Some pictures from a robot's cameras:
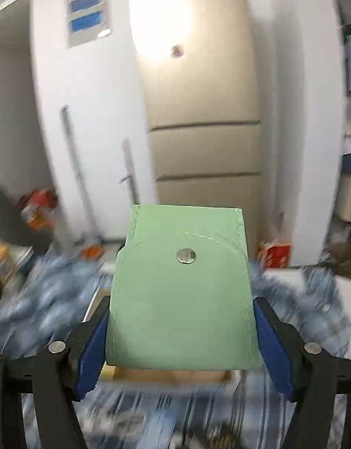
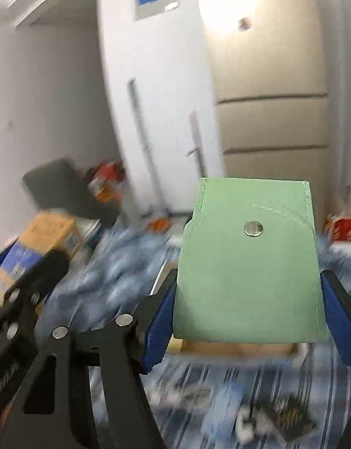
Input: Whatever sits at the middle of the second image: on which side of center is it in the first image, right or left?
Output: left
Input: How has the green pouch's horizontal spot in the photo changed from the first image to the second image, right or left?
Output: right
